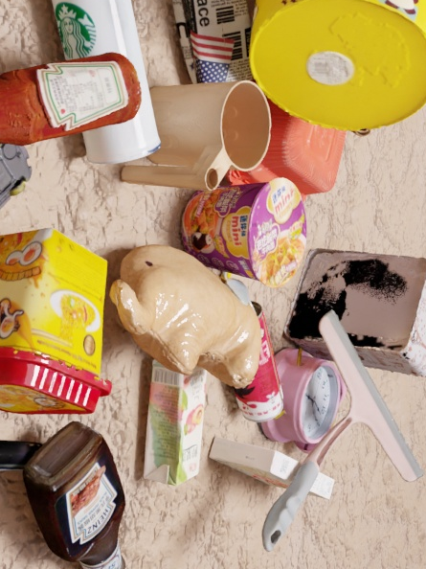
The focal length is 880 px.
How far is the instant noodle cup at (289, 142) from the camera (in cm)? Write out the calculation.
Endpoints: (226, 177), (346, 133)
Physical size ≈ 14.6 cm
Apparent size = √((346 − 226)² + (177 − 133)²) = 128 px
Distance = focal length × physical size ÷ apparent size = 880 × 14.6 ÷ 128 = 100.4 cm
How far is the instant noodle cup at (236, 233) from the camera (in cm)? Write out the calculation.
Endpoints: (179, 233), (307, 233)
Physical size ≈ 13.2 cm
Apparent size = 307 − 179 = 128 px
Distance = focal length × physical size ÷ apparent size = 880 × 13.2 ÷ 128 = 90.8 cm
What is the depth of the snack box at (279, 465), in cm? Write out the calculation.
Endpoints: (210, 447), (333, 488)
Physical size ≈ 15.0 cm
Apparent size = √((333 − 210)² + (488 − 447)²) = 130 px
Distance = focal length × physical size ÷ apparent size = 880 × 15.0 ÷ 130 = 101.5 cm
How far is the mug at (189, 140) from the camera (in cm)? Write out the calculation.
Endpoints: (124, 165), (259, 165)
Physical size ≈ 12.8 cm
Apparent size = 259 − 124 = 135 px
Distance = focal length × physical size ÷ apparent size = 880 × 12.8 ÷ 135 = 83.4 cm
